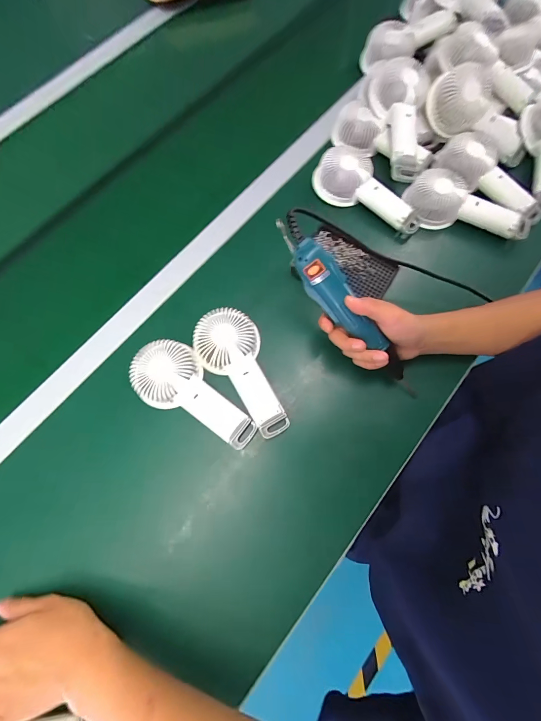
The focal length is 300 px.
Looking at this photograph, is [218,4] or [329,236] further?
[218,4]

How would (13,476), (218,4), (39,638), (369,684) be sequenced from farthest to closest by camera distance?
(369,684)
(218,4)
(13,476)
(39,638)

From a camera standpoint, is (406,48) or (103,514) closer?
(103,514)

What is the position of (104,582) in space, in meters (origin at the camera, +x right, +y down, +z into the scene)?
(-0.193, 0.259, 0.353)

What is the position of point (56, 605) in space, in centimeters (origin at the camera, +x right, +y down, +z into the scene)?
(-22.7, 26.1, 32.2)

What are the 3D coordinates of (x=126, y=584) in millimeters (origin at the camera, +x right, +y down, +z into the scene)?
(-170, 264, 358)

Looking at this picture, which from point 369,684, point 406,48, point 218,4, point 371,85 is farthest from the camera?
point 369,684

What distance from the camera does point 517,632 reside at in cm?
17.9

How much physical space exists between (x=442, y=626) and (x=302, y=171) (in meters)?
0.60

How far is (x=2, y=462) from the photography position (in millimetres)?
379

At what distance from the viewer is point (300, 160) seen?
0.53 metres

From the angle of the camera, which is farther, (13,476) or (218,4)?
(218,4)

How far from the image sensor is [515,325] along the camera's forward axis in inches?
14.90

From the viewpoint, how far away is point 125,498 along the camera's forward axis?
39.8cm

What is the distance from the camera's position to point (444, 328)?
371 mm

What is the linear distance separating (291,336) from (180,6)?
746 millimetres

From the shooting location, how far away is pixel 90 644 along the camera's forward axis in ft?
0.95

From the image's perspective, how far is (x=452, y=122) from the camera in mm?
471

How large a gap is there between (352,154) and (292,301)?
0.25 meters

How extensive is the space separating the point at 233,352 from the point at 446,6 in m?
0.73

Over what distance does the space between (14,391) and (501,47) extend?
110.8 cm

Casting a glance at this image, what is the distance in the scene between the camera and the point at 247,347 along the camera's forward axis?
0.39 meters

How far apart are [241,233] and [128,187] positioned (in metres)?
0.47
